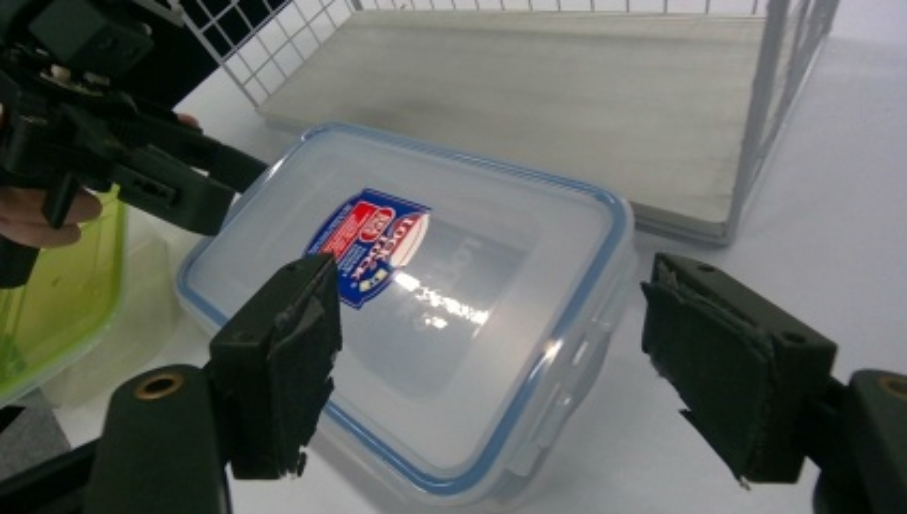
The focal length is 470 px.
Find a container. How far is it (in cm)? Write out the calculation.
Location: (480, 247)
Edges: (318, 431), (491, 160)
Apparent span = sqrt((491 - 318)**2 + (431 - 160)**2) = 322 px
Physical span ~ 12.4 cm
Depth = focal length * physical span / apparent span = 470 * 12.4 / 322 = 18.1 cm
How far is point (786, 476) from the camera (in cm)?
7.0
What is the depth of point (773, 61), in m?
0.142
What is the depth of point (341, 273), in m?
0.188
